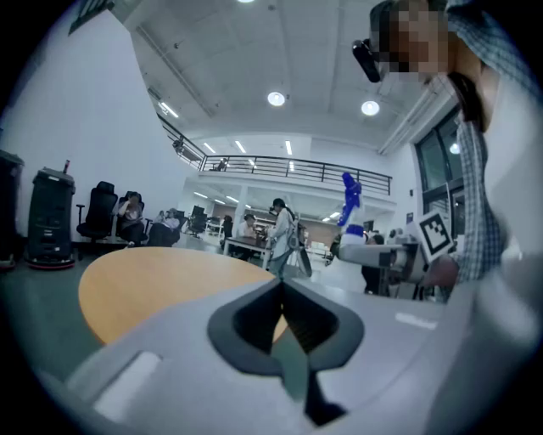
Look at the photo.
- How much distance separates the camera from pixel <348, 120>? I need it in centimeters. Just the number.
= 335.0
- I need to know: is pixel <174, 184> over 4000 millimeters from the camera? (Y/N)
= N
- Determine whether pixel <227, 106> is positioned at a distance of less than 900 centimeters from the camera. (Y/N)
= Y
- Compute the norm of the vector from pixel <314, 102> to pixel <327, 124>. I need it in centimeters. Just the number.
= 85.8
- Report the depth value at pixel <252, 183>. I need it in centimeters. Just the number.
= 372.1
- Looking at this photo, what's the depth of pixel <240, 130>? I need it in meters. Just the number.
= 4.067
